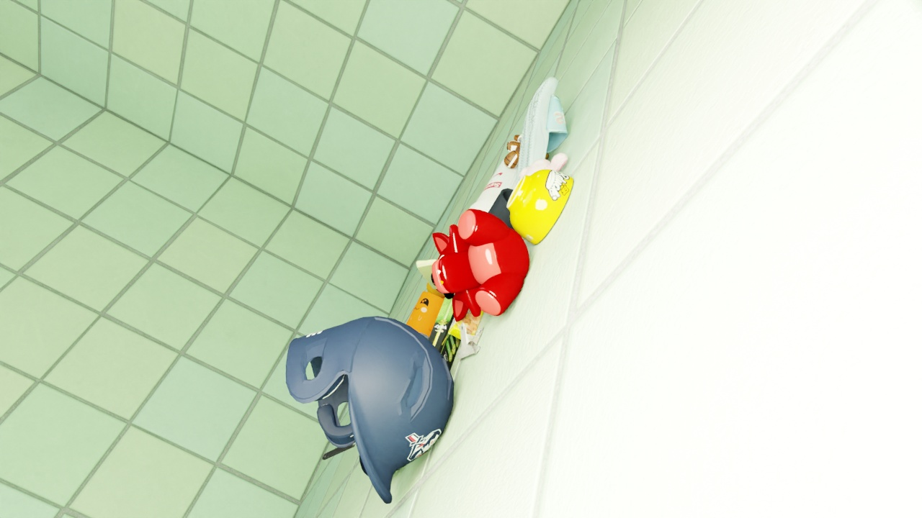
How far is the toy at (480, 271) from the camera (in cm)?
100.4
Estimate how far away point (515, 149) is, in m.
1.297
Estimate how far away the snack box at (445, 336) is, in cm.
116.7
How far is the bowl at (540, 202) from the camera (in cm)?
101.0
